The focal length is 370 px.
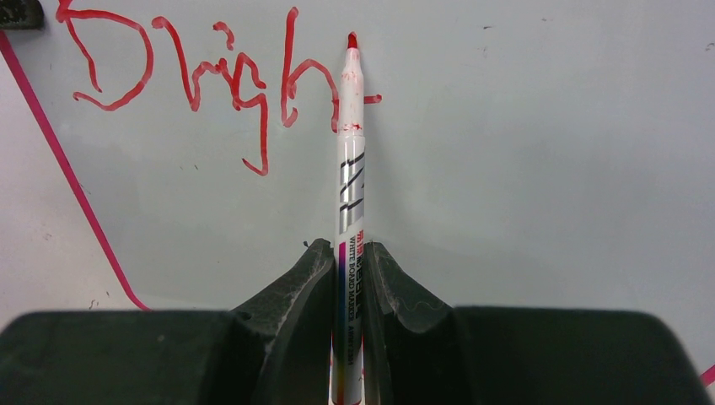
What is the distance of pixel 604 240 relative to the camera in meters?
0.145

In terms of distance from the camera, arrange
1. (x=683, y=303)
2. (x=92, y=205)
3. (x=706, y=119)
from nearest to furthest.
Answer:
(x=706, y=119) < (x=683, y=303) < (x=92, y=205)

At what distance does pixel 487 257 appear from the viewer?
163 millimetres

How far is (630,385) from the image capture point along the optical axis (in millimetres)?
28

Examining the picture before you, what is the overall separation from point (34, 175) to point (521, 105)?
0.424 meters

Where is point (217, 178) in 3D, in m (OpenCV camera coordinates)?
(-0.065, -0.011, 0.174)

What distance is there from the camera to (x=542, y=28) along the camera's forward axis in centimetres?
10.9

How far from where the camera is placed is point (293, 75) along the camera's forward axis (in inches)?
5.31

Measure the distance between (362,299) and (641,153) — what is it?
10.5cm

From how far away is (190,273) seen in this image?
22.6cm

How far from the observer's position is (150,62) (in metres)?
0.145

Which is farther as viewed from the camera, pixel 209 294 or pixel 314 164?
pixel 209 294

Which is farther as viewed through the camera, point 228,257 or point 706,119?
point 228,257

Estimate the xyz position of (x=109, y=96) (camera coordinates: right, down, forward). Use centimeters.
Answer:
(-10.8, -4.6, 15.9)

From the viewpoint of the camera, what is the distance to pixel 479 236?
0.518ft

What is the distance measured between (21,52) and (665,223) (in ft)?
0.884

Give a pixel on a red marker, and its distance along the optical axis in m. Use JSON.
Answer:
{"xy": [347, 169], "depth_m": 0.118}

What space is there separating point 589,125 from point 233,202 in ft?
0.501
